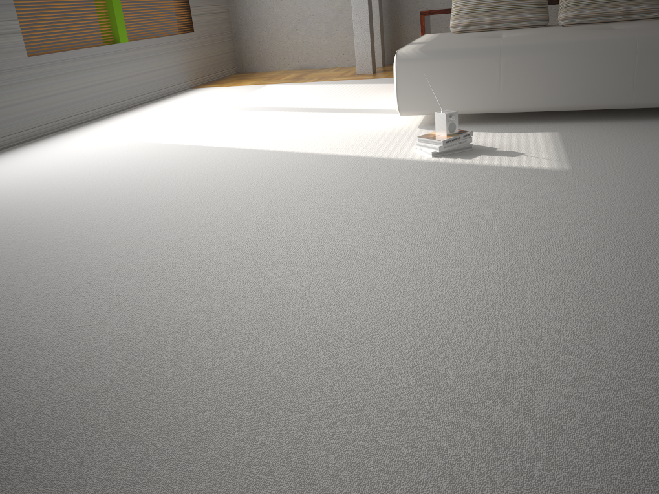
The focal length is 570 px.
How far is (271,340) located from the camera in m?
1.61

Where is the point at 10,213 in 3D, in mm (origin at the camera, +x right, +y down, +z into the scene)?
(-1632, -171, 2916)

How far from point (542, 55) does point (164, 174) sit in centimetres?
241

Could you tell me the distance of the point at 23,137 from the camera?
4.67 metres

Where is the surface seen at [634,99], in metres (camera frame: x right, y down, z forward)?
(1.85, -0.90, 3.41)

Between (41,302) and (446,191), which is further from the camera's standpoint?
(446,191)

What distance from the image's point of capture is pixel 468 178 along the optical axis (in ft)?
9.06

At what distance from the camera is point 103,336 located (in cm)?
172

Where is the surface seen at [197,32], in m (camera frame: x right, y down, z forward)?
(-1.70, -2.76, 7.15)

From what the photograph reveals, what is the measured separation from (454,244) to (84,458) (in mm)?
1355

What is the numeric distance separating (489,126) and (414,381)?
2721 mm

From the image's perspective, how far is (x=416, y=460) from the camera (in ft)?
3.84

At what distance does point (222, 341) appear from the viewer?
1.63 metres

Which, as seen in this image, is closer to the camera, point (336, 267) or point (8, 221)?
point (336, 267)

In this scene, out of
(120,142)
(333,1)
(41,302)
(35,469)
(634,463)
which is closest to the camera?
(634,463)

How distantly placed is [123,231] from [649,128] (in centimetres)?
295

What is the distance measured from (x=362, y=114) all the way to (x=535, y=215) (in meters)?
2.47

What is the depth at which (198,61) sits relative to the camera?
7.22 meters

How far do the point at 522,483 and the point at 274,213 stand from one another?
5.53ft

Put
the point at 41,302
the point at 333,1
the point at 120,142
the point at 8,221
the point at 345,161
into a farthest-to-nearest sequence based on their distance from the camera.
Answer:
the point at 333,1 > the point at 120,142 > the point at 345,161 > the point at 8,221 > the point at 41,302

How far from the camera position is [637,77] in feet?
11.0

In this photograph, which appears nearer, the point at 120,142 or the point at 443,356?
the point at 443,356

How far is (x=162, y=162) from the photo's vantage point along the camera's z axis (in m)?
3.62
